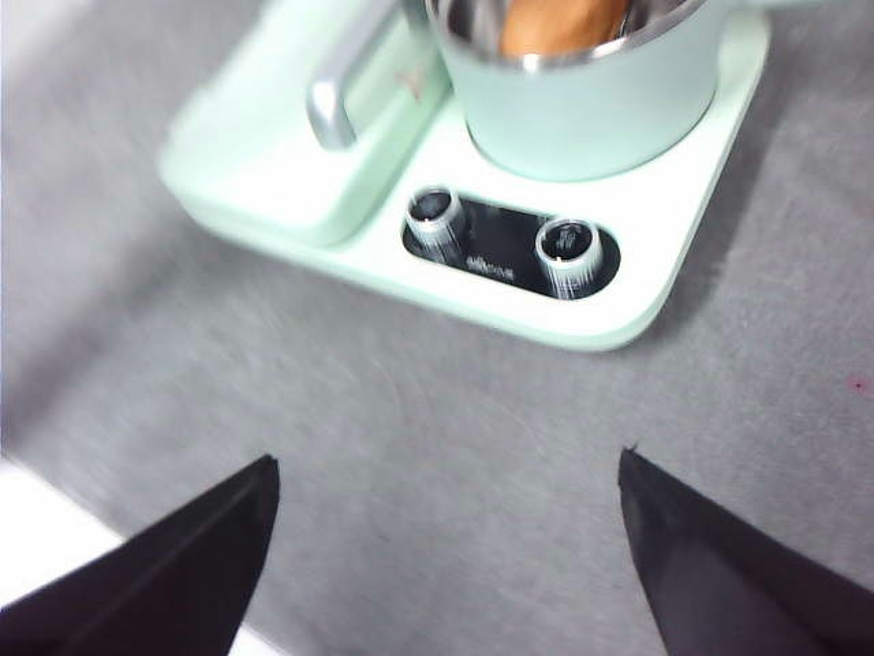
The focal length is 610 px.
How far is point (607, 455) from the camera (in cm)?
33.4
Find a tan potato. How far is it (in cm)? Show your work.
Location: (541, 26)
Endpoints: (504, 28), (619, 28)
Span in pixels = 619 - 504 = 115 px
Real span ≈ 5.7 cm
Depth = focal length · real span / span in pixels = 610 · 5.7 / 115 = 30.2 cm
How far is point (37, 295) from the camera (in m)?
0.545
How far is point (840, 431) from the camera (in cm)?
30.7
